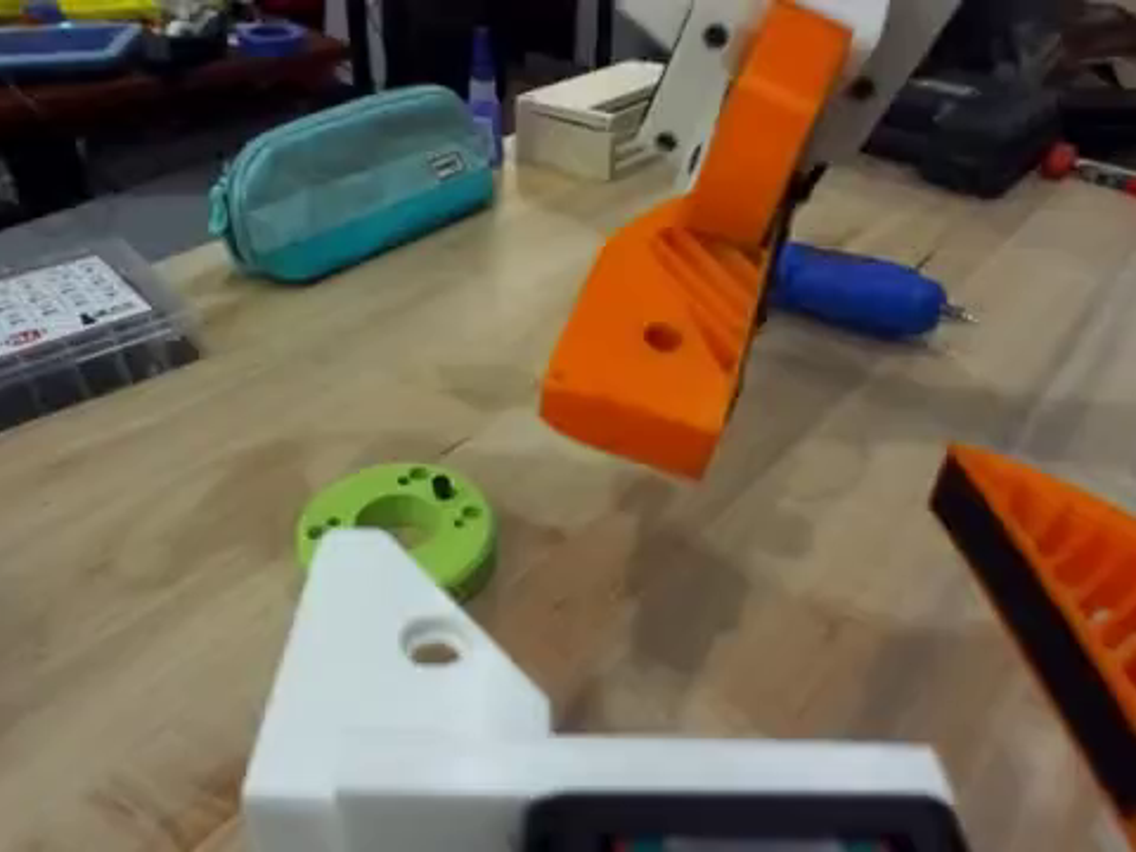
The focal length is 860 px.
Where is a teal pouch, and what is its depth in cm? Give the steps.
Pixel: (353, 173)
Endpoints: (319, 111), (380, 252)
Apparent size = √((380 - 319)² + (252 - 111)²) = 154 px
Physical size ≈ 10.5 cm
Distance from the camera = focal length × physical size / apparent size = 860 × 10.5 / 154 = 58.6 cm
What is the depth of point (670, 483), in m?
0.444
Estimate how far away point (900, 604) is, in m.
0.381
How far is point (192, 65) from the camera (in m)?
1.415
